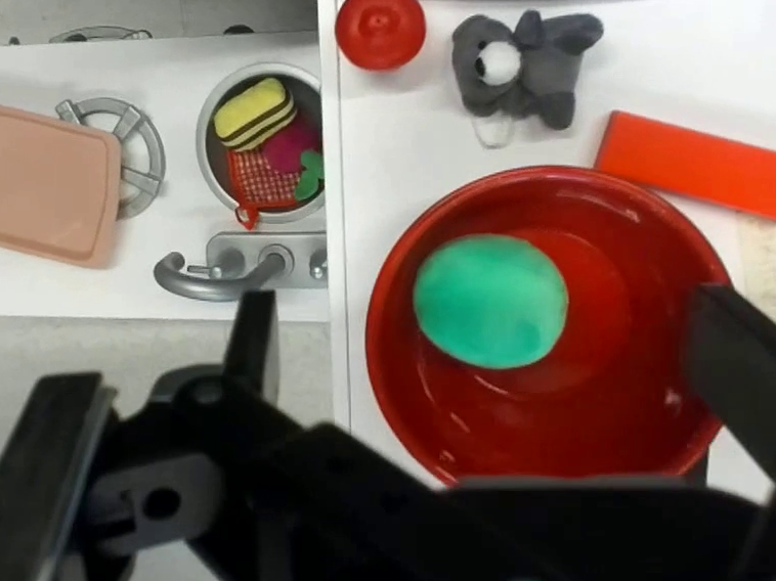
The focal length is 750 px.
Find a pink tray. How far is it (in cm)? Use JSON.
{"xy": [22, 179], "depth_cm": 80.0}
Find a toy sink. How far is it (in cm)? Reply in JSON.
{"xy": [208, 134], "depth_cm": 78.4}
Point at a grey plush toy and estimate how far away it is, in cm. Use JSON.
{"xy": [526, 66], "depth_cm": 33.5}
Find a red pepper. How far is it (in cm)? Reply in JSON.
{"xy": [381, 26], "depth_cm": 32.6}
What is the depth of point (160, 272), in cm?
66.0
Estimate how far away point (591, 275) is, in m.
0.368
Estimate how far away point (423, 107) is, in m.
0.374
